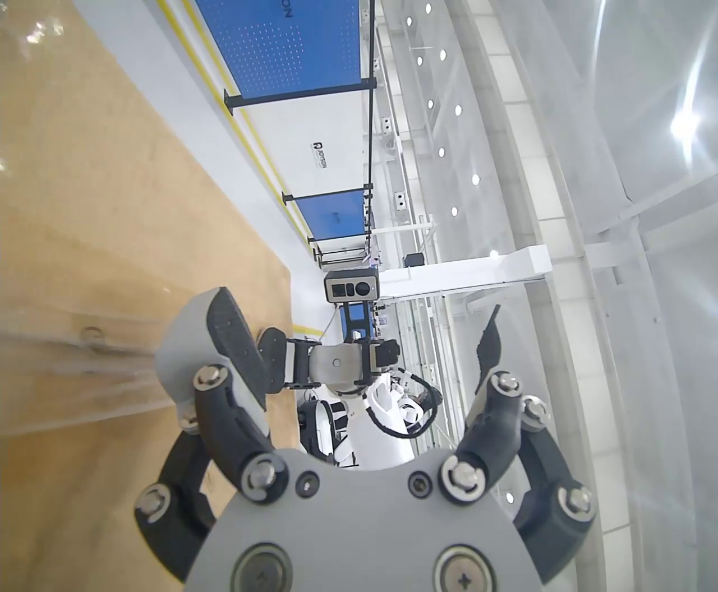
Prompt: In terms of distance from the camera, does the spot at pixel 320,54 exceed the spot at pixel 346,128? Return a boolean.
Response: False

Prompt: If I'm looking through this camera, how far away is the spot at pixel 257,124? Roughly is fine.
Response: 7ft

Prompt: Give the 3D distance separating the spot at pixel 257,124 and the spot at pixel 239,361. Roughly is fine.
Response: 9ft

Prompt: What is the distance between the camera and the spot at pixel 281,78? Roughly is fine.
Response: 6ft

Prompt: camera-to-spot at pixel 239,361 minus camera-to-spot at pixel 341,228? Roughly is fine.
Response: -14ft

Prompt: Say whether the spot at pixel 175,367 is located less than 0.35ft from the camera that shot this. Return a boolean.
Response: True

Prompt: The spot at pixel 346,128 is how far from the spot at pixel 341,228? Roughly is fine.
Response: 7ft

